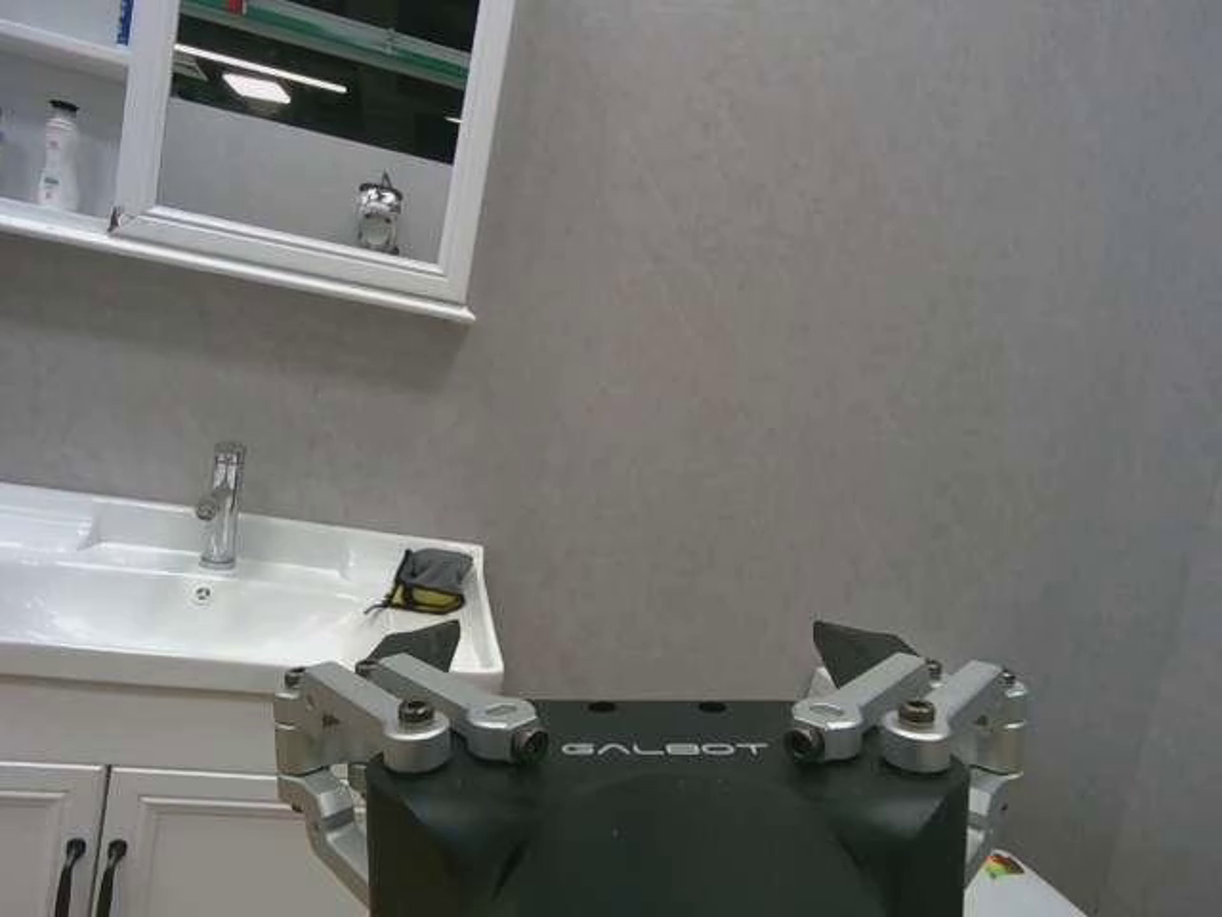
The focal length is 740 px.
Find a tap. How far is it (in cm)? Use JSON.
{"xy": [218, 505], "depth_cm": 99.9}
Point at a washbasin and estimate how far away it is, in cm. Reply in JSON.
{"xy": [107, 597], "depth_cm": 98.1}
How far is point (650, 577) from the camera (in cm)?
127.7
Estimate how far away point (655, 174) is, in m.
1.171
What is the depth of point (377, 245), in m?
1.050
